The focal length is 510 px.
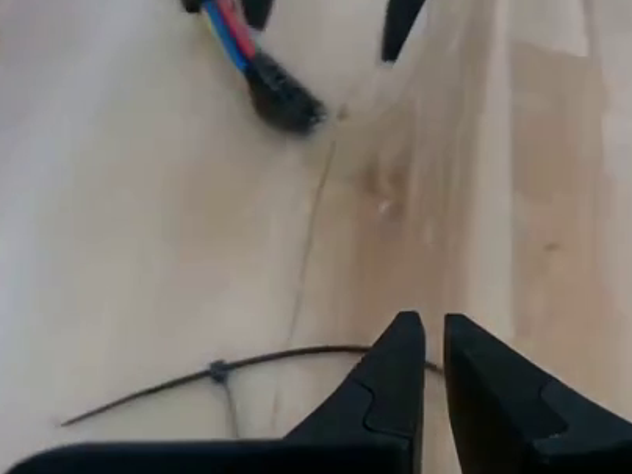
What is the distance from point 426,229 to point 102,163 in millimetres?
117

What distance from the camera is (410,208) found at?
0.19m

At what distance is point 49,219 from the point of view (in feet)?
0.58

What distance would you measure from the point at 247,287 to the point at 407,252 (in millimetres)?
57

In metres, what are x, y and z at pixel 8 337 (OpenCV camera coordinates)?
(-0.088, 0.029, 0.160)

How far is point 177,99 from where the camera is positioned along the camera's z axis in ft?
0.67

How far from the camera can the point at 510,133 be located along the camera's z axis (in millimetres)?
211

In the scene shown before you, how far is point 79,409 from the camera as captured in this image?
152 mm

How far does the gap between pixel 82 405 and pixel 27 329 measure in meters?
0.03

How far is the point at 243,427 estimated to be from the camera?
5.99 inches

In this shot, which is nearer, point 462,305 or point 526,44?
point 462,305

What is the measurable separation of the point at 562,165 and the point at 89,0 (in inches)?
8.21

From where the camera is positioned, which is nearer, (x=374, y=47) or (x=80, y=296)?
(x=80, y=296)

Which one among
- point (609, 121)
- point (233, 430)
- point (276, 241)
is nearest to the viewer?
point (233, 430)

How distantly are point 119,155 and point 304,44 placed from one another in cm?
9.0

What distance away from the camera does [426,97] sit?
216 millimetres

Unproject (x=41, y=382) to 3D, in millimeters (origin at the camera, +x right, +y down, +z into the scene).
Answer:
(-77, 41, 155)

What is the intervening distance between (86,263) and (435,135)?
136mm

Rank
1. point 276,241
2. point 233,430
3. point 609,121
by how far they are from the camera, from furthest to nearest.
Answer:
point 609,121
point 276,241
point 233,430

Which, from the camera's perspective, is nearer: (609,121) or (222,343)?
(222,343)

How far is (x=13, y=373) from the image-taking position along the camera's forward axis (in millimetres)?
156

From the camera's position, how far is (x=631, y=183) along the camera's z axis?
0.671 ft

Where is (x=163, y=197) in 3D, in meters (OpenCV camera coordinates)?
(-0.052, -0.013, 0.185)
